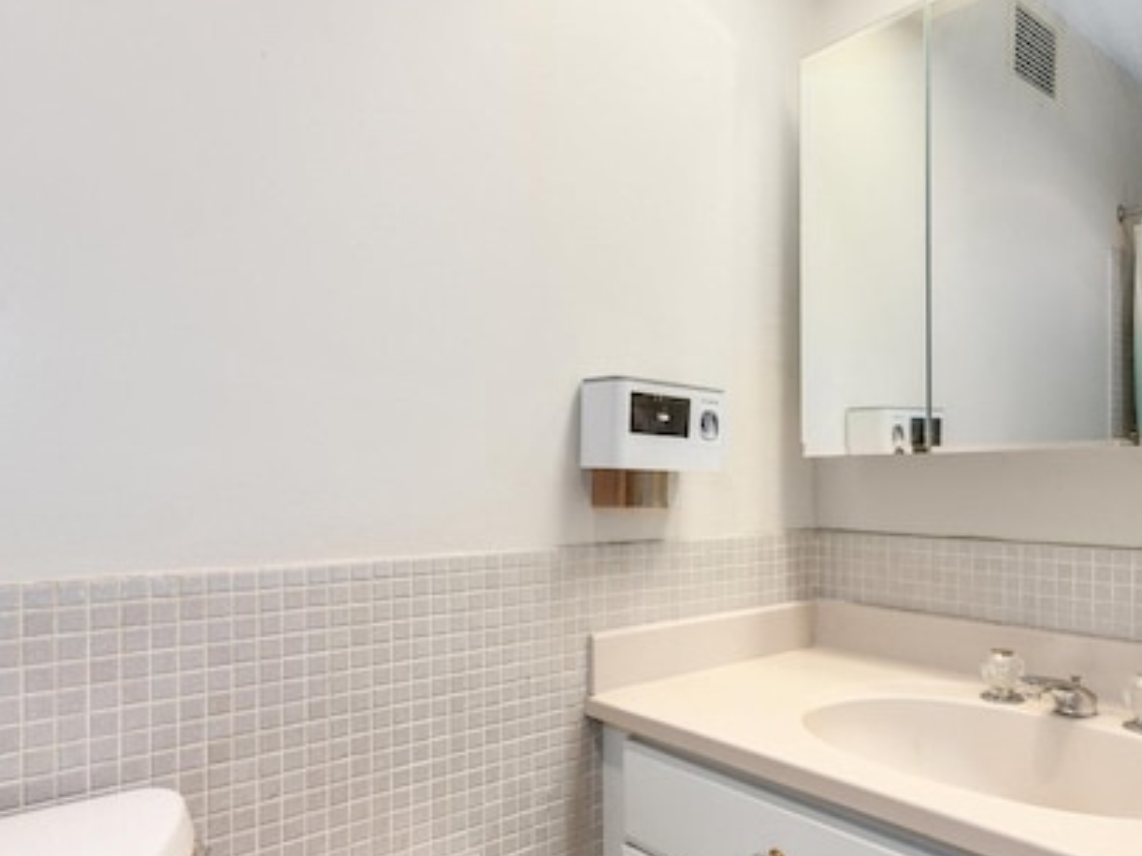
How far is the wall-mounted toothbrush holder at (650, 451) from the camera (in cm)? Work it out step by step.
Opposite edges: (578, 440), (722, 440)
True size ≈ 23.6 cm
Apparent size = 722 − 578 = 144 px
Focal length ≈ 810 px
Depth = focal length × true size / apparent size = 810 × 23.6 / 144 = 132.8 cm
